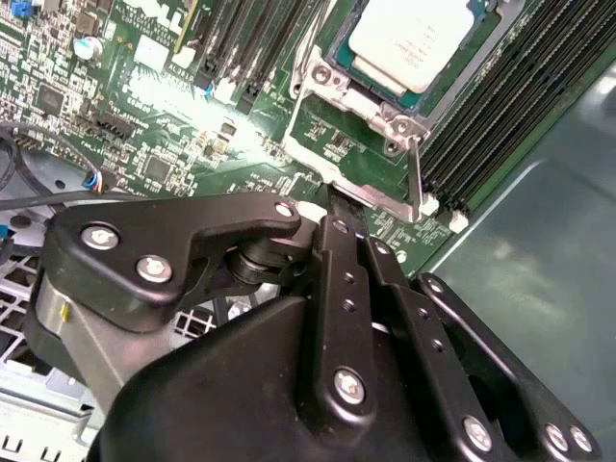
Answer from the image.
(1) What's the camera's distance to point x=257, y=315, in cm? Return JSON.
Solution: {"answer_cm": 7.9}
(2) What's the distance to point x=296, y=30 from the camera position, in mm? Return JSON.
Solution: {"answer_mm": 168}
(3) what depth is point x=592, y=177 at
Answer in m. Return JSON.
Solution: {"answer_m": 0.162}
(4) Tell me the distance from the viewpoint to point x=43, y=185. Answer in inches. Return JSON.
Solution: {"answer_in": 8.0}
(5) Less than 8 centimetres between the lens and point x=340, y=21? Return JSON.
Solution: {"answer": false}
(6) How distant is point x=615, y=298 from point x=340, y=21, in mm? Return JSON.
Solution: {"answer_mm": 152}
